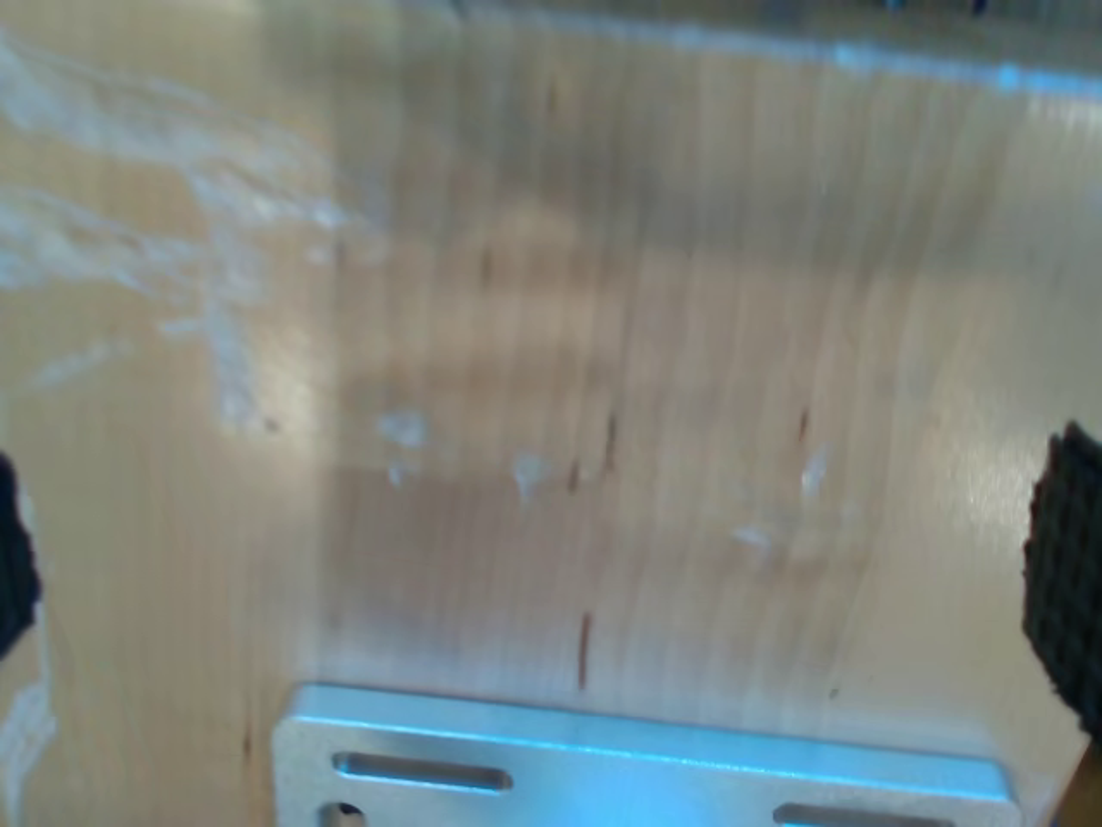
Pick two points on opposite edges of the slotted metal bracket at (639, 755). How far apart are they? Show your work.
Physical span: about 12.4 cm
Endpoints: (274, 755), (965, 755)
Apparent span = 965 - 274 = 691 px
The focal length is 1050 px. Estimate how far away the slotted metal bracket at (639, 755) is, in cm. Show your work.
Distance from the camera = focal length * physical span / apparent span = 1050 * 12.4 / 691 = 18.8 cm
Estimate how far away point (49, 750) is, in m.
0.203
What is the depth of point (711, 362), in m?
0.155
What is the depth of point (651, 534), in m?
0.171
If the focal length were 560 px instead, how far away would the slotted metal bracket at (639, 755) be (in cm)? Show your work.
Distance from the camera = focal length * physical span / apparent span = 560 * 12.4 / 691 = 10.0 cm
